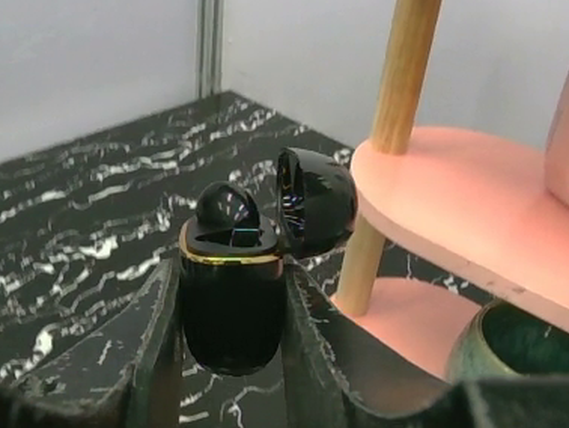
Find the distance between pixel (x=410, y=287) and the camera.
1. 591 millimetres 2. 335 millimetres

1. 591 millimetres

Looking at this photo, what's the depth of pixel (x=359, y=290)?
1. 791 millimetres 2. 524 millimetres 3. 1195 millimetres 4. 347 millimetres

2. 524 millimetres

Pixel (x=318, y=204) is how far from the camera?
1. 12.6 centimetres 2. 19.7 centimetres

1. 12.6 centimetres

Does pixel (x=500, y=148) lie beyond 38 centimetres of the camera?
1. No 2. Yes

2. Yes

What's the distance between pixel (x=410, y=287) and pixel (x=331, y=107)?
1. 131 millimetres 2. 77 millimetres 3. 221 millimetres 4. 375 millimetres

4. 375 millimetres

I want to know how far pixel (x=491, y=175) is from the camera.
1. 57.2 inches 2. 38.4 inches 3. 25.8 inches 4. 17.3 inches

4. 17.3 inches

